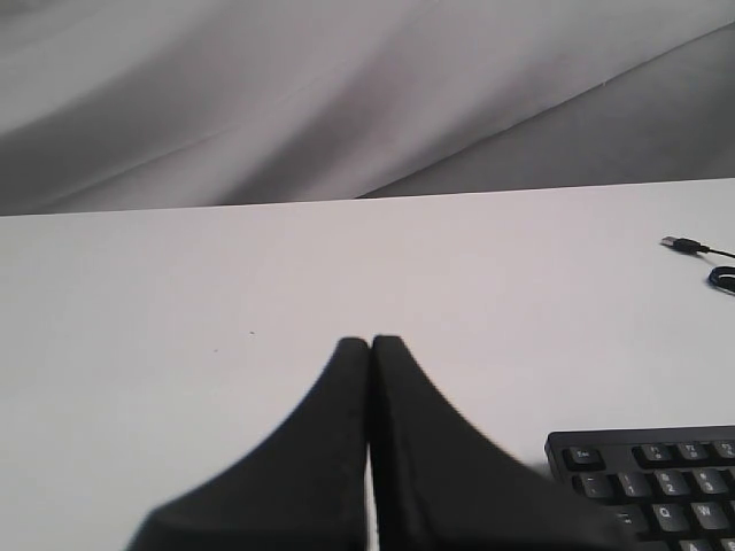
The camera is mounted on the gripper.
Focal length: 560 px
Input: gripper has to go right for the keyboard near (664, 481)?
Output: yep
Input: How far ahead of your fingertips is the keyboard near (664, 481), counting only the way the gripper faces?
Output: 11.9 cm
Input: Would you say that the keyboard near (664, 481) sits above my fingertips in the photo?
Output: nope
